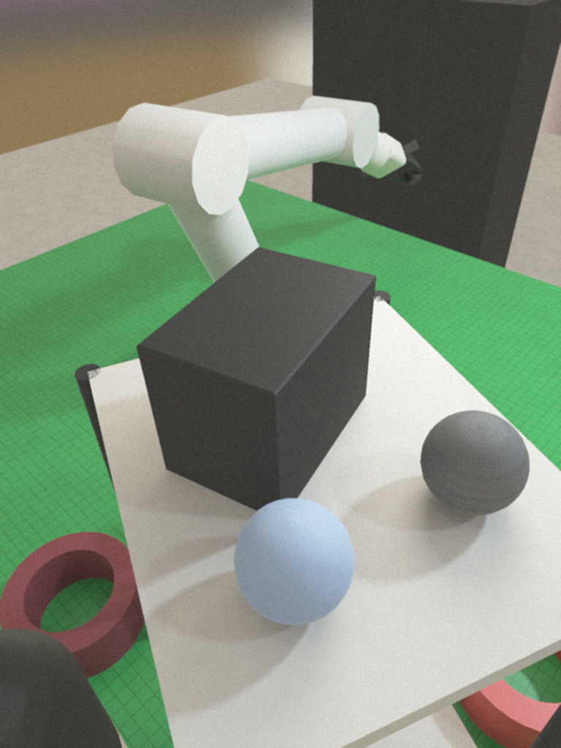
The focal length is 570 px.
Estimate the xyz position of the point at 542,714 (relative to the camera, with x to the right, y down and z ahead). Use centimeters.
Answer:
(18.5, 24.1, 40.3)

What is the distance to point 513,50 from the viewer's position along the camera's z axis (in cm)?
165.5

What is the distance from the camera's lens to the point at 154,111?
1.582ft

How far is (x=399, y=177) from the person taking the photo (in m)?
1.01

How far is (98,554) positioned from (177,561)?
326mm

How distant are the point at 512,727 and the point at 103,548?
14.12 inches

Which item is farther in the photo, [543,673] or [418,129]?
[418,129]

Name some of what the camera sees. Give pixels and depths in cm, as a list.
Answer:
- box (261,375): 20.2 cm

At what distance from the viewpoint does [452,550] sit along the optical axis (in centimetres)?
22.9

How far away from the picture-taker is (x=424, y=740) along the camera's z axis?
1.396 feet

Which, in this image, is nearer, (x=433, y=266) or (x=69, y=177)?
(x=433, y=266)

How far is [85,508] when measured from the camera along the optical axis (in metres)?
0.61

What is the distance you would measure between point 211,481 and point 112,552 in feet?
1.03

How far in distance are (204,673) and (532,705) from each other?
0.33 metres

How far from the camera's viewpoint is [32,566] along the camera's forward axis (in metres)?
0.51

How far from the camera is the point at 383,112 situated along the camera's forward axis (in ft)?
6.71

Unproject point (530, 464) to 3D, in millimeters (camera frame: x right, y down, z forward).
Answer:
(115, 42, 261)

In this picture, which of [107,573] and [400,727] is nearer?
[400,727]
